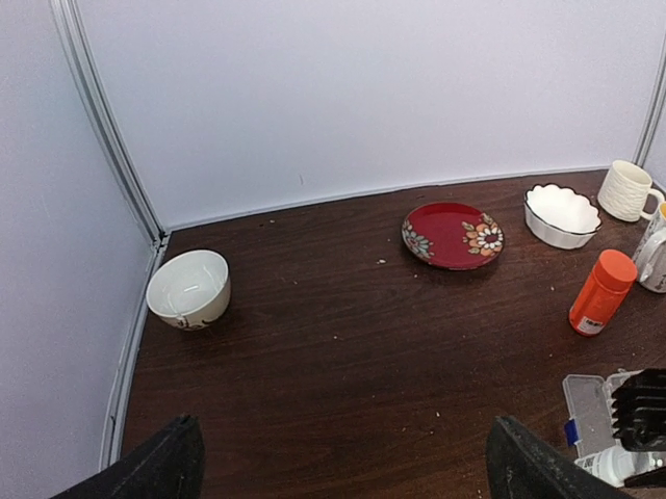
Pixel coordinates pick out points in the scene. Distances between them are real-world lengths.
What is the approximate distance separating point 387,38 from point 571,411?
571 mm

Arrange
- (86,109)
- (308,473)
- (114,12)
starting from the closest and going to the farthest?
(308,473) → (114,12) → (86,109)

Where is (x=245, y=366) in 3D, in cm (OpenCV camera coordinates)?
(-11.6, 12.7, 39.5)

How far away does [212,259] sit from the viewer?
45.1 centimetres

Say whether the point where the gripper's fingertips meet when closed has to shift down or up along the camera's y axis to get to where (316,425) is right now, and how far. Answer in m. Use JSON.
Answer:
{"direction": "down", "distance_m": 0.119}

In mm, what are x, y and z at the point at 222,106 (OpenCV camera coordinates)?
(-196, -251, 510)

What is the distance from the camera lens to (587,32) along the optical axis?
47.2 cm

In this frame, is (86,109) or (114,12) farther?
(86,109)

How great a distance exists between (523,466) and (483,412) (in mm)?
297

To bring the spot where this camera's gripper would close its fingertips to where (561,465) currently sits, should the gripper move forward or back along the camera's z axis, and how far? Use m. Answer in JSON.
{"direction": "back", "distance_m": 0.034}

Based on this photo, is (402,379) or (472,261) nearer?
(402,379)

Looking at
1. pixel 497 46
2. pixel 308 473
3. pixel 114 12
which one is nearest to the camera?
pixel 308 473

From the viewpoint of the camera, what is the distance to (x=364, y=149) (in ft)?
1.977

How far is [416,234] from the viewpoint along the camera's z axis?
0.525m

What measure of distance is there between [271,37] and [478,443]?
0.597 m

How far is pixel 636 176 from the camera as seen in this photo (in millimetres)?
504

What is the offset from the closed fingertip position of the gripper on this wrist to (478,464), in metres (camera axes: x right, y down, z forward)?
(0.132, 0.147, 0.193)

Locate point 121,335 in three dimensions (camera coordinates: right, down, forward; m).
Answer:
(-0.340, 0.115, 0.457)

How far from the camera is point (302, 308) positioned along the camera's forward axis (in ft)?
1.489

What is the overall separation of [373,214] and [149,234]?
17.08 inches

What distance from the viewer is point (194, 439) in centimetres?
9.1

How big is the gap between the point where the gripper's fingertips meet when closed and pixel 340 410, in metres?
0.276

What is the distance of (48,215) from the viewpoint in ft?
1.104

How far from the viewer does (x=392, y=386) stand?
363 mm

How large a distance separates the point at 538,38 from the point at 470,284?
47.7 cm

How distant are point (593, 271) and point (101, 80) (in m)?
0.761

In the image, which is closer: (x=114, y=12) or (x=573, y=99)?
(x=114, y=12)
